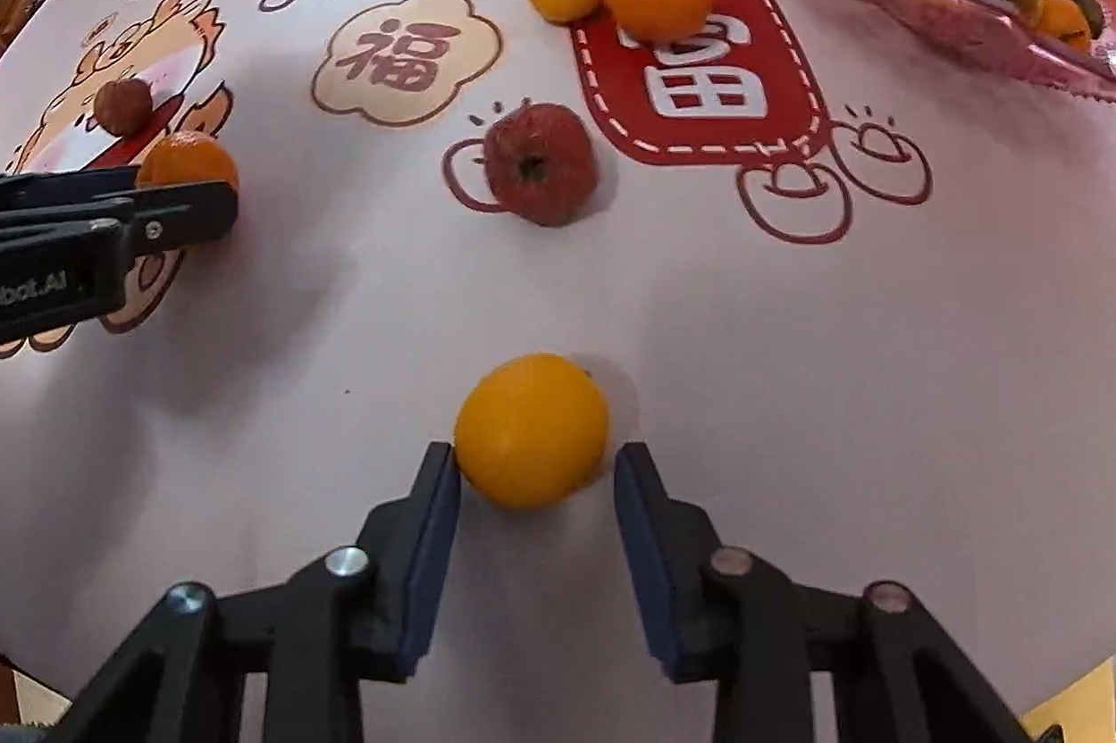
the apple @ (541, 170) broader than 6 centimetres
No.
